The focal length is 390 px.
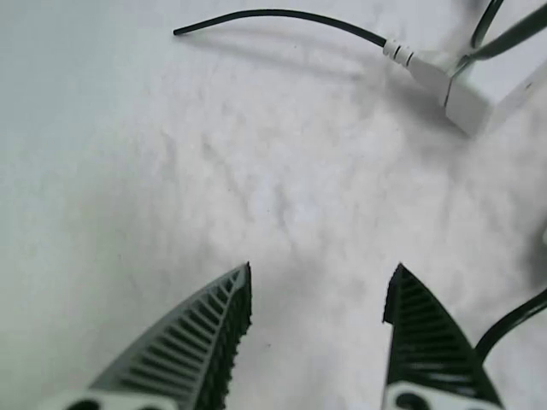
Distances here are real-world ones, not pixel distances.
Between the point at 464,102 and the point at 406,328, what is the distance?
8.9 cm

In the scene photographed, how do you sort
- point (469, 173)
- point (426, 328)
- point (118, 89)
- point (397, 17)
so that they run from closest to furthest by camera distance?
point (426, 328) → point (469, 173) → point (397, 17) → point (118, 89)

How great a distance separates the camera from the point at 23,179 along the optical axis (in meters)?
0.199

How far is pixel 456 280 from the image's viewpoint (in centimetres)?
14.5

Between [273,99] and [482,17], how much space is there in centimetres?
9.1

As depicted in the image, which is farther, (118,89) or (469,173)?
(118,89)

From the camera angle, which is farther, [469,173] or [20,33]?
[20,33]

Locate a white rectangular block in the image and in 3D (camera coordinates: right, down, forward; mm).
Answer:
(489,93), at (76, -36, 132)

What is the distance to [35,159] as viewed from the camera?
0.658ft

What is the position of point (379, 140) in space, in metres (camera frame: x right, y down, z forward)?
(0.048, -0.025, 0.163)

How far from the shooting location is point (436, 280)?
0.147m

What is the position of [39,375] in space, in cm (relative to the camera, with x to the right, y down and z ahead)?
(-10.1, 7.8, 17.4)

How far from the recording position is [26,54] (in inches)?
8.59

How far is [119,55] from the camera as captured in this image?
20.4 cm

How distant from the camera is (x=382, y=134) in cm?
16.4

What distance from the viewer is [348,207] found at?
160 mm

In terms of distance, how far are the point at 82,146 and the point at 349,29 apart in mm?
140

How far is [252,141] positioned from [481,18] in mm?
107
